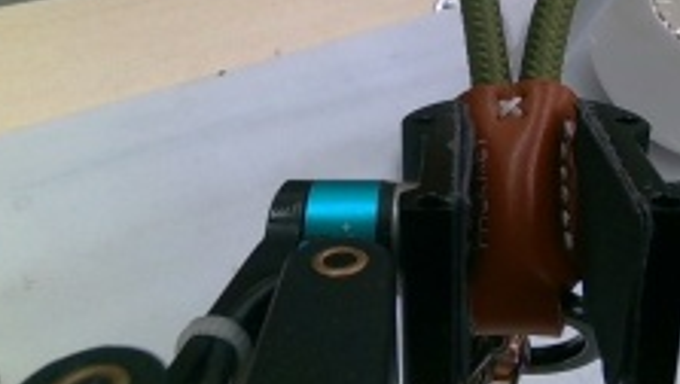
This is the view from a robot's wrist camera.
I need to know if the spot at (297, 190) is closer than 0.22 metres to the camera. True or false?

True.

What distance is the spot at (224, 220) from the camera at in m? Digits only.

0.288

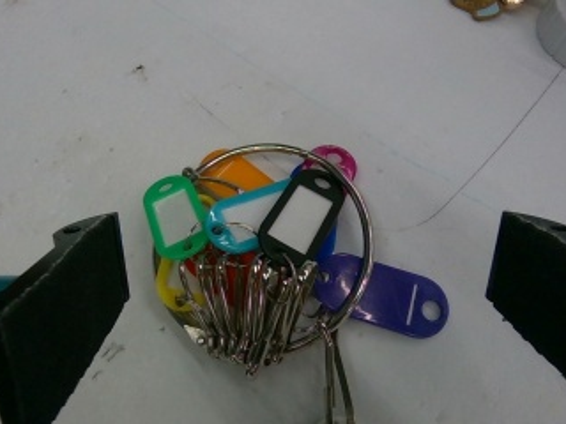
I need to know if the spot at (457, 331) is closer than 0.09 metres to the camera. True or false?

False.

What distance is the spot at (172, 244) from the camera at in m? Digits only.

0.137

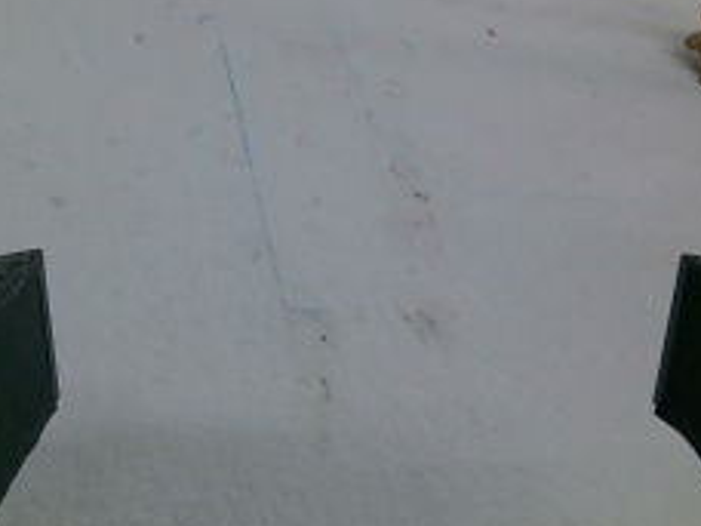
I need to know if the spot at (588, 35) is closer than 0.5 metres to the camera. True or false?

True.

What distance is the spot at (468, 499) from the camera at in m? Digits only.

0.174

